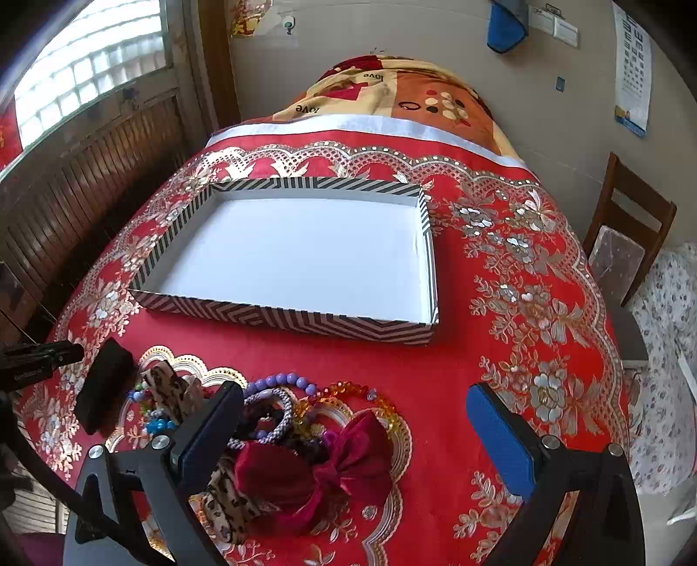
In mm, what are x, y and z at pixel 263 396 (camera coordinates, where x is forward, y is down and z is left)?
(199, 70, 70)

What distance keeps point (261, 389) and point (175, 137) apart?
0.79m

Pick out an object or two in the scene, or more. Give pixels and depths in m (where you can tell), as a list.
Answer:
- purple bead bracelet [279, 383]
- wooden chair [627, 227]
- leopard-print bow [168, 388]: 0.144 m
- grey woven bangle [275, 409]
- dark red velvet bow [323, 470]: 0.157 m
- shallow striped box [279, 320]: 0.224 m

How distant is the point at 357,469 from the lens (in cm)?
15.9

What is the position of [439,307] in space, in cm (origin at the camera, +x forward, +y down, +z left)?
(25.7, -0.2, -8.8)

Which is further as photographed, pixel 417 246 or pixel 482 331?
pixel 417 246

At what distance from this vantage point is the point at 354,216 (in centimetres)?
33.9

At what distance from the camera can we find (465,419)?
19.2 centimetres

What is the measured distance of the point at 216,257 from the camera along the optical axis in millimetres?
300

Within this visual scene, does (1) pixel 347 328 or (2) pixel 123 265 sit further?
(2) pixel 123 265

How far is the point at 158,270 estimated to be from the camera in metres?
0.28

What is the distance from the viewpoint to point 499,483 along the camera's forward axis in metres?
0.16

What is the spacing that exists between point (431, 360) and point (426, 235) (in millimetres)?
134

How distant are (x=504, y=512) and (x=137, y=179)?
0.91m

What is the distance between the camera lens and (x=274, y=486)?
0.14 meters

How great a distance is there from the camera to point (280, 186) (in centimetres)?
35.7

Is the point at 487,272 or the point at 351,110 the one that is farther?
the point at 351,110

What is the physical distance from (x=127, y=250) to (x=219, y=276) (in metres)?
0.24
